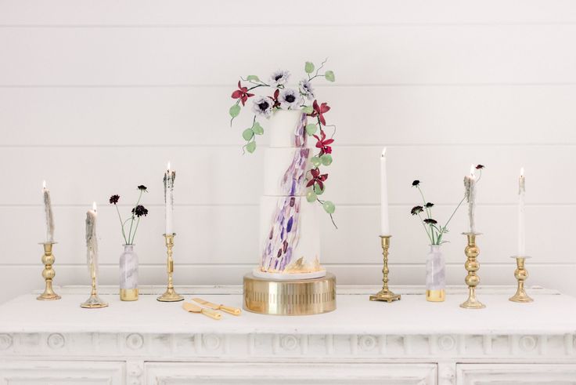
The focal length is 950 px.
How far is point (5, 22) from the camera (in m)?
3.467
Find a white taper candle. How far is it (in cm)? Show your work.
Pixel: (521, 214)
Endpoints: (521, 256), (522, 168)
Span in pixels = sqrt((522 - 521)^2 + (256 - 168)^2) = 88 px
Physical span: about 29.3 cm
Depth = focal length * physical span / span in pixels = 950 * 29.3 / 88 = 316.3 cm
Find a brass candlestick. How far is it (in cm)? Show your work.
Pixel: (472, 272)
Endpoints: (471, 233), (473, 308)
Span in pixels = sqrt((473 - 471)^2 + (308 - 233)^2) = 75 px
Physical span: about 24.6 cm
Depth = focal length * physical span / span in pixels = 950 * 24.6 / 75 = 311.6 cm
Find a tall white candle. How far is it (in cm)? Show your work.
Pixel: (383, 197)
Endpoints: (384, 147), (384, 234)
Span in pixels = 234 - 147 = 87 px
Physical span: about 29.4 cm
Depth = focal length * physical span / span in pixels = 950 * 29.4 / 87 = 321.0 cm
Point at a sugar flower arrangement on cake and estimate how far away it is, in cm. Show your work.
Pixel: (289, 102)
Endpoints: (255, 75), (335, 208)
Span in pixels = sqrt((335 - 255)^2 + (208 - 75)^2) = 155 px
Physical span: about 51.0 cm
Depth = focal length * physical span / span in pixels = 950 * 51.0 / 155 = 312.6 cm
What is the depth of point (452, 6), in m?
3.446
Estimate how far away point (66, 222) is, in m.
3.477
